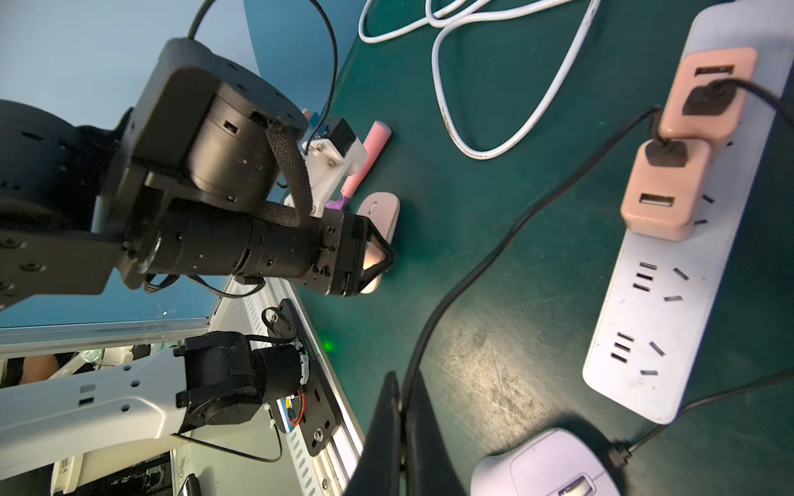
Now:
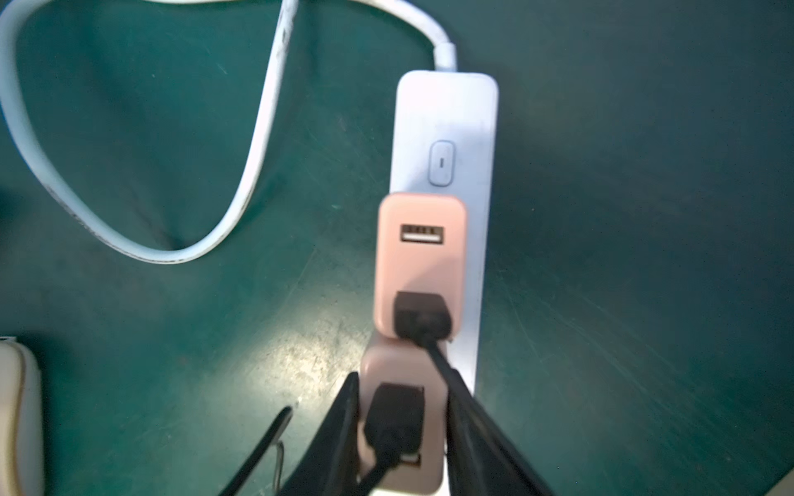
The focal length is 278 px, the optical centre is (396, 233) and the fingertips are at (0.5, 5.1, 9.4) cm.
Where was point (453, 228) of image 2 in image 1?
[743, 64]
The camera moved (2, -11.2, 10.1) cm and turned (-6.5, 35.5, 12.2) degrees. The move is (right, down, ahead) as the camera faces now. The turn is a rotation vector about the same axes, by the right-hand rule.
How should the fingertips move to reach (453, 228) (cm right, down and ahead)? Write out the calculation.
Match in image 1: (743, 64)
Lens distortion: small, but non-square pixels can throw off triangulation
Depth by eye ≈ 8.0 cm
Right of the camera = (x − centre x) × depth ÷ focal length = (453 − 396) × 8.0 ÷ 278 = 1.6 cm
Down from the camera = (y − centre y) × depth ÷ focal length = (228 − 233) × 8.0 ÷ 278 = -0.1 cm
From the fingertips = (right, down, depth) − fingertips = (1.6, -0.1, 8.0) − (0.5, 5.1, 9.4) = (1.1, -5.2, -1.4) cm
Between the fingers? no
